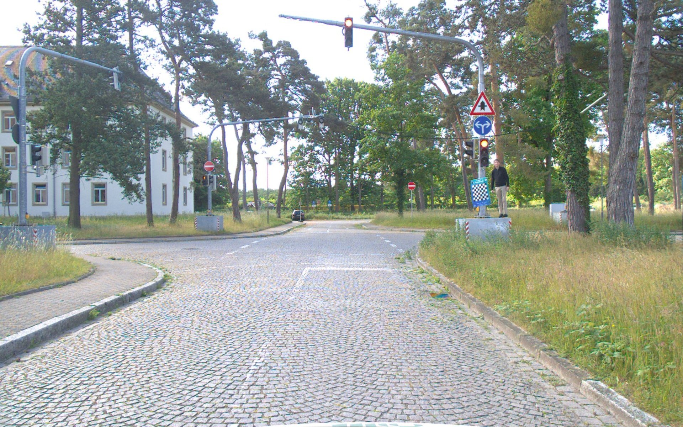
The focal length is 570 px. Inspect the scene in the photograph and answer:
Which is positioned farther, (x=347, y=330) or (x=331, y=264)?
(x=331, y=264)

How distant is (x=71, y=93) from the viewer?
30771 mm

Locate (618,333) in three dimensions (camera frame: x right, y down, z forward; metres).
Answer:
(2.62, 1.14, 5.55)

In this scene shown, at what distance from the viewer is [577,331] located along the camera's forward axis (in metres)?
5.86

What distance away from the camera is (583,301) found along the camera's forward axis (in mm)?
6717

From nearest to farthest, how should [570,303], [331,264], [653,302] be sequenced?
[653,302] → [570,303] → [331,264]

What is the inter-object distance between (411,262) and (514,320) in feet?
29.2

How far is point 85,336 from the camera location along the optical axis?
7601mm

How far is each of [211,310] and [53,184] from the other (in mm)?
56211

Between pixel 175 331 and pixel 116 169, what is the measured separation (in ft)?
80.3

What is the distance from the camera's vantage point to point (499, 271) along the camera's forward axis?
32.2ft

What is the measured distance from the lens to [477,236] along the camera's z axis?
14799 mm

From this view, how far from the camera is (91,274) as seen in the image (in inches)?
529

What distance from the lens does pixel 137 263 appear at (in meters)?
17.7

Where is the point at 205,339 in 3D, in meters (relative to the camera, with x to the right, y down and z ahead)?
(-1.68, 1.47, 6.81)

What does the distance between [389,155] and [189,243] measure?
22.4m

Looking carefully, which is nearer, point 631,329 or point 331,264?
point 631,329

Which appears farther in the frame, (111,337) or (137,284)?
(137,284)

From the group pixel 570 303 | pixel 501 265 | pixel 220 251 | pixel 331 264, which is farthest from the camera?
pixel 220 251

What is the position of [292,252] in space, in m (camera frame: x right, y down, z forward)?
(-1.92, 1.41, 20.02)

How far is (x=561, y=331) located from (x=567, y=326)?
530 mm

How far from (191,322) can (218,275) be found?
6126 mm

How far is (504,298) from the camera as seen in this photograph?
8647 millimetres
